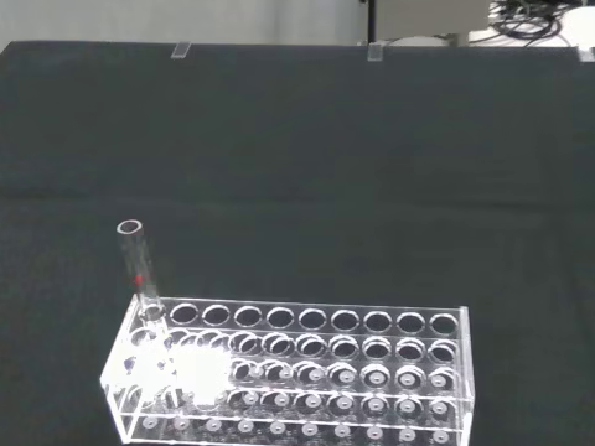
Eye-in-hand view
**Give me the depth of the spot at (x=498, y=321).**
roughly 631 mm

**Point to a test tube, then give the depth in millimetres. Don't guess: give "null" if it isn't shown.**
(x=139, y=271), 539 mm

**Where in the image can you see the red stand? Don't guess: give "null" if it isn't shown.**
null

